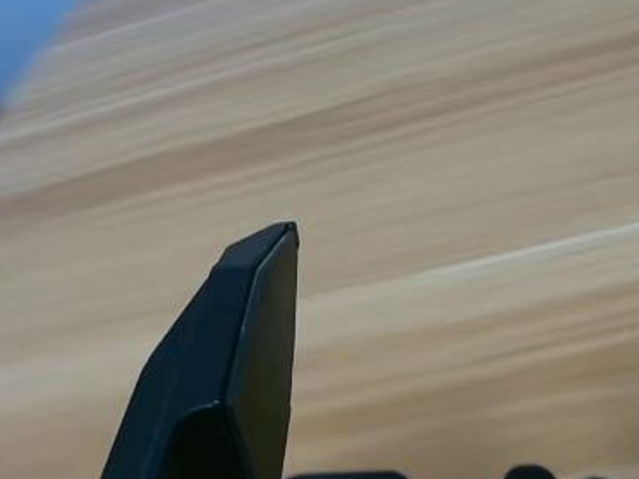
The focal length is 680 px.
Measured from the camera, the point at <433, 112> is 28.0cm away.
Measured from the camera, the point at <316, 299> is 22.9cm away.
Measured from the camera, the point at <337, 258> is 23.9cm away.
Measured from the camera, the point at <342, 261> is 23.7cm away.
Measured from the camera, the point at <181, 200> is 29.9cm away.
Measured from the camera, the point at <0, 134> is 41.2cm away.
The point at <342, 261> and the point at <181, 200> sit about 9.4cm from each other.
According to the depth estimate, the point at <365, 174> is 26.6cm from the camera.
